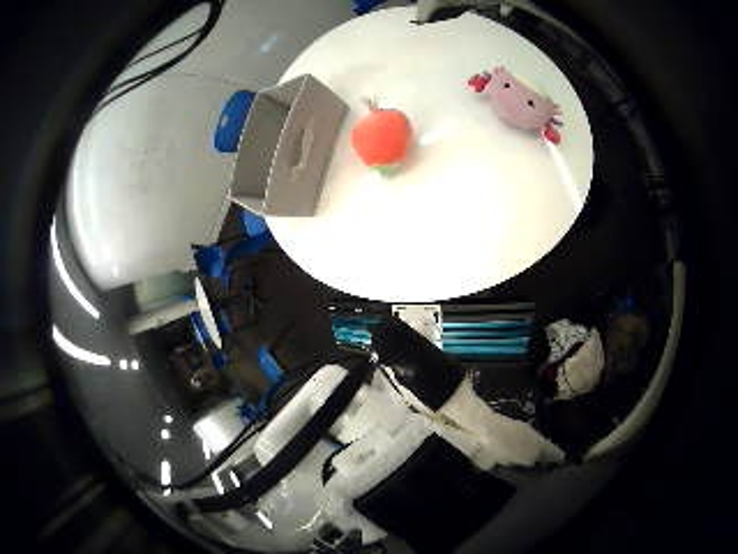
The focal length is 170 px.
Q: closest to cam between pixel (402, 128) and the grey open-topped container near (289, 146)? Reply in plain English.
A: From the camera's viewpoint, the closer of pixel (402, 128) and the grey open-topped container near (289, 146) is pixel (402, 128).
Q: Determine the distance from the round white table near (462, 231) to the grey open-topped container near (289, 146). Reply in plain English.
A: The 3D distance between the round white table near (462, 231) and the grey open-topped container near (289, 146) comes to 38.7 cm.
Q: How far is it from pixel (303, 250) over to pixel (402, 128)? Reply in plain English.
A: Between pixel (303, 250) and pixel (402, 128), the distance is 41.1 cm.
